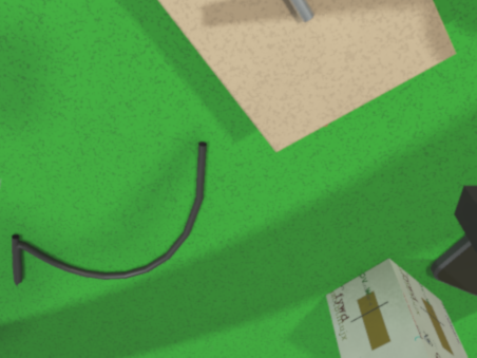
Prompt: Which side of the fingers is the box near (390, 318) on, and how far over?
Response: Around 10.7 cm right.

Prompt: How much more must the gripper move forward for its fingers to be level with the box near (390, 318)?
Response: Approximately 10.5 cm.

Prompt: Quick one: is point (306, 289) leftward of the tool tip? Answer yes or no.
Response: no

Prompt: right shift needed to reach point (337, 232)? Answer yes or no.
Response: yes

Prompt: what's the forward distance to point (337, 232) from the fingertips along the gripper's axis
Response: Roughly 14.5 cm ahead of the tips.

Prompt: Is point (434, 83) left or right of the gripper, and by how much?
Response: Roughly 11.0 cm right for point (434, 83).

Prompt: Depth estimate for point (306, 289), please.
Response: Somewhere near 33.8 cm.

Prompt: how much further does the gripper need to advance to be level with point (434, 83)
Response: Point (434, 83): 14.4 cm.

